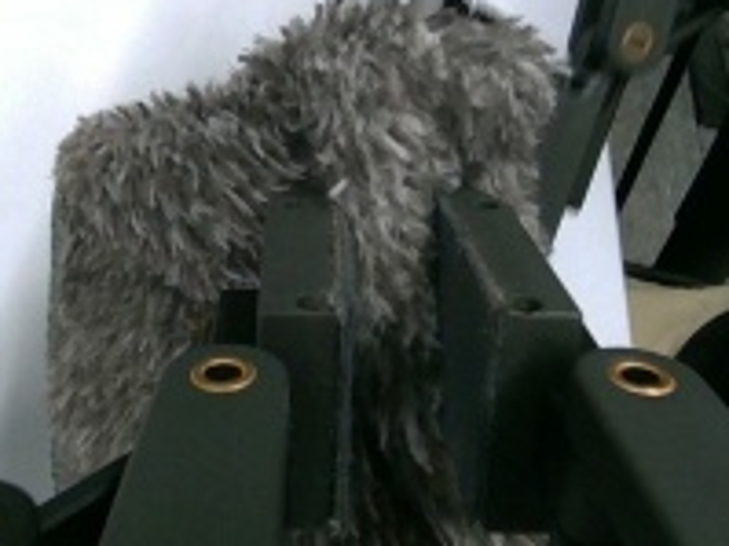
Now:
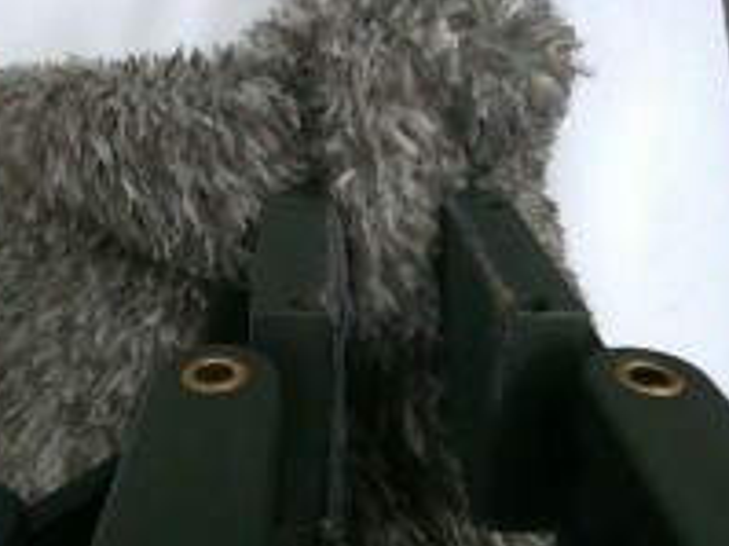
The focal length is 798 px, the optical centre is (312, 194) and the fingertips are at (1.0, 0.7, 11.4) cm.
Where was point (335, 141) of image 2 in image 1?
[327, 153]
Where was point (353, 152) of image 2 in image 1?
[345, 162]
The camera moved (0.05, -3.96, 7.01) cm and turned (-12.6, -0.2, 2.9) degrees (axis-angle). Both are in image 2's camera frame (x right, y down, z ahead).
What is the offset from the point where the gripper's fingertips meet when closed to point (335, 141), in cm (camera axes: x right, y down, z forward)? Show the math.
In image 1: (327, 153)
Lens distortion: small
With the camera's turn undone = (327, 153) rotated by (12.6, 0.2, -2.9) degrees = (324, -29)
Parallax in y = -29 − 141 = -170 px
Pixels from centre = -29 − 194 = -223 px
Depth = (focal length × move down − pixels from centre × move ahead) / parallax = (798 × (-3.96) − (-223) × 7.01) / (-170) = (-3160.08 − (-1563.23)) / (-170) = -1596.85 / (-170) = 9.4 cm
Right of the camera = (x − centre x) × depth / focal length = (335 − 312) × 9.4 / 798 = 0.3 cm
Down from the camera = (y − centre y) × depth / focal length = (141 − 194) × 9.4 / 798 = -0.6 cm
Offset = (right, down, depth) − fingertips = (0.3, -0.6, 9.4) − (1.0, 0.7, 11.4) = (-0.7, -1.3, -2.0) cm
If I closed now, would that point be between the fingertips? no
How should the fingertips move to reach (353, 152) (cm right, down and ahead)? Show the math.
In image 1: (345, 162)
Lens distortion: small
With the camera's turn undone = (345, 162) rotated by (12.6, 0.2, -2.9) degrees = (343, -20)
Parallax in y = -20 − 152 = -172 px
Pixels from centre = -20 − 194 = -214 px
Depth = (focal length × move down − pixels from centre × move ahead) / parallax = (798 × (-3.96) − (-214) × 7.01) / (-172) = (-3160.08 − (-1500.14)) / (-172) = -1659.94 / (-172) = 9.7 cm
Right of the camera = (x − centre x) × depth / focal length = (353 − 312) × 9.7 / 798 = 0.5 cm
Down from the camera = (y − centre y) × depth / focal length = (152 − 194) × 9.7 / 798 = -0.5 cm
Offset = (right, down, depth) − fingertips = (0.5, -0.5, 9.7) − (1.0, 0.7, 11.4) = (-0.5, -1.2, -1.7) cm
If I closed now, would that point be between the fingertips? maybe
